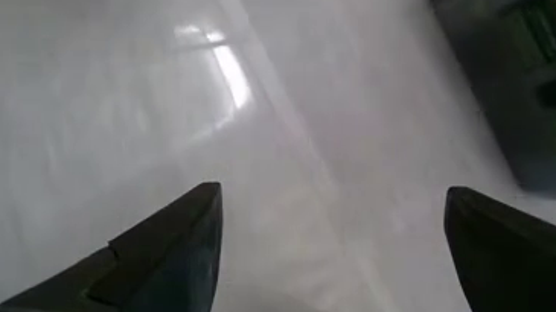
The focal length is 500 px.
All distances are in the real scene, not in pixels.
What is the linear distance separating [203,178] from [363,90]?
11.8cm

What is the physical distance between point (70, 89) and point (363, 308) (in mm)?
215

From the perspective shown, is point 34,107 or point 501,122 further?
point 501,122

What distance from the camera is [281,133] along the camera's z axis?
0.302m

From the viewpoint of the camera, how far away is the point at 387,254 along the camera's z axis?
0.313 m

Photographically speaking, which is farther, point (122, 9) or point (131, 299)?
point (122, 9)

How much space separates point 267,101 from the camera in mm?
301

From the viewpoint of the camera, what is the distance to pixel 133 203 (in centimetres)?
27.7

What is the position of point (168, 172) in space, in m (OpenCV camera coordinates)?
(-0.062, 0.009, 0.283)

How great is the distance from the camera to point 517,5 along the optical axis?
284 mm

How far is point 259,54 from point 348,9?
7.0 centimetres

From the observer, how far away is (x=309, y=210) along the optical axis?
30.3cm

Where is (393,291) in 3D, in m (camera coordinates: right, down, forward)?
(0.073, 0.085, 0.312)

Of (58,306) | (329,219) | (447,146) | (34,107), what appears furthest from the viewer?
(447,146)

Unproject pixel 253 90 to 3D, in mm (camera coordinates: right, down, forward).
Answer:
(-15, -40, 299)

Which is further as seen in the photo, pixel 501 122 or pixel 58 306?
pixel 501 122

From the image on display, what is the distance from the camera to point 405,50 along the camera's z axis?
12.93 inches

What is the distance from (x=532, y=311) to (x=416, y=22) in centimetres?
28.7

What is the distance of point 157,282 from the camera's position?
72mm

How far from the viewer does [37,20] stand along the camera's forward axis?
270 millimetres

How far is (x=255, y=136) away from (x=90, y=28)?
0.113 metres

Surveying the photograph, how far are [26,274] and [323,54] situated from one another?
0.691 ft

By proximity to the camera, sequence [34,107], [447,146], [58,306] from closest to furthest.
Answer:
[58,306] → [34,107] → [447,146]
